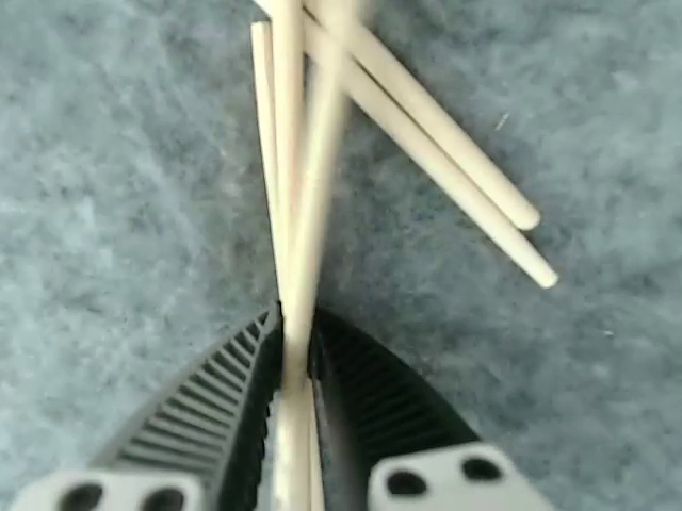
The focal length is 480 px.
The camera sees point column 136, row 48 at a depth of 10.9 centimetres.
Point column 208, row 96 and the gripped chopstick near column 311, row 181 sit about 3.1 centimetres from each other.
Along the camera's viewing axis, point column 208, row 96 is 11.1 centimetres out.
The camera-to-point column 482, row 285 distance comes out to 11.9 centimetres.
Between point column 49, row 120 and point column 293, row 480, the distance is 10.7 centimetres.
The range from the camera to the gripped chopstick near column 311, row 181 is 10.8 centimetres.
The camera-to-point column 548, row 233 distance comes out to 11.5 centimetres.
